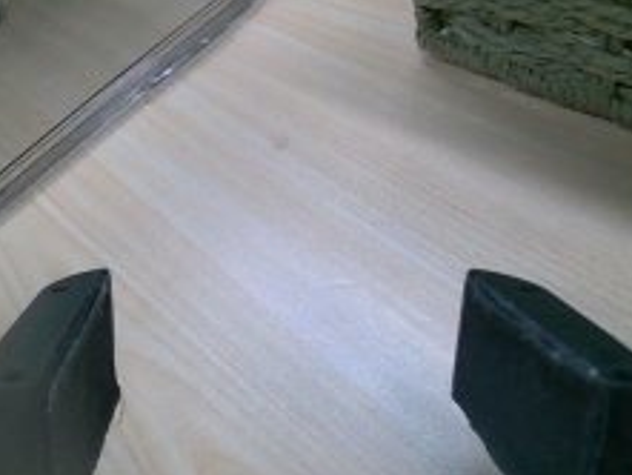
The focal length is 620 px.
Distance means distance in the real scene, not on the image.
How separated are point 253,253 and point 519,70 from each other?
0.283ft

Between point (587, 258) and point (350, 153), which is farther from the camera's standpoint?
point (350, 153)

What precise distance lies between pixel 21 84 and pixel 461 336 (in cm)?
23.7

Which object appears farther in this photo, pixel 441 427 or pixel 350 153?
pixel 350 153

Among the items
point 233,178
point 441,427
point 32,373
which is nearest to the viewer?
point 32,373

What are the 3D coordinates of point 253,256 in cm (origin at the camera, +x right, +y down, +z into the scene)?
(-1.8, 0.5, 17.2)

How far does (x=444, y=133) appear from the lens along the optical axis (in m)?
0.181

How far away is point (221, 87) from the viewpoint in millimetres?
222

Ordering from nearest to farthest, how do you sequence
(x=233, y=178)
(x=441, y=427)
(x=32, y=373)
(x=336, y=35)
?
1. (x=32, y=373)
2. (x=441, y=427)
3. (x=233, y=178)
4. (x=336, y=35)

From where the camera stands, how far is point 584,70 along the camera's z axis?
0.162 m

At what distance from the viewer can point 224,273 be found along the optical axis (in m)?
0.171

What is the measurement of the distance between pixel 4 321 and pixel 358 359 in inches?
4.46

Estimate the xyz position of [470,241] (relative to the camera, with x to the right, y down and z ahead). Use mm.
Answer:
(37, 1, 158)

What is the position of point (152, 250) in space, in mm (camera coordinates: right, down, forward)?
(-50, 4, 184)

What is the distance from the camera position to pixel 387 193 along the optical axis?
0.569 feet

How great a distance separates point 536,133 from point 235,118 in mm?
93

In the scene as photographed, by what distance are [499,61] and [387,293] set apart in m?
0.073

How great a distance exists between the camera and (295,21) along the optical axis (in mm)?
233

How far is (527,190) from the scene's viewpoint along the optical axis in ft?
0.532

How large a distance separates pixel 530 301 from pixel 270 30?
174mm

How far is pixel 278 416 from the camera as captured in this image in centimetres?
14.2

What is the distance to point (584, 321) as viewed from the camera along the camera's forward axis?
0.085 m
